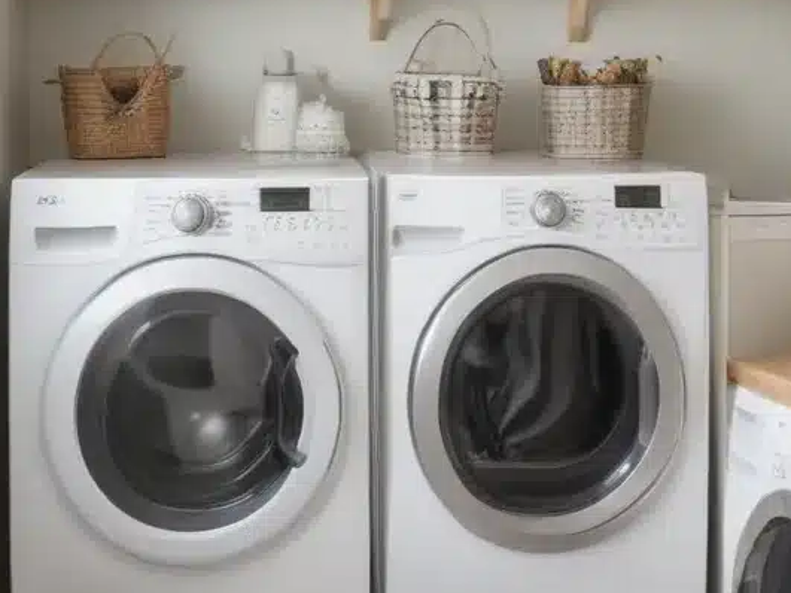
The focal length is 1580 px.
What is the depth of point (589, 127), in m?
3.250
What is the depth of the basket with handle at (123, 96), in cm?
310.5
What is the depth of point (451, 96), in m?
3.225
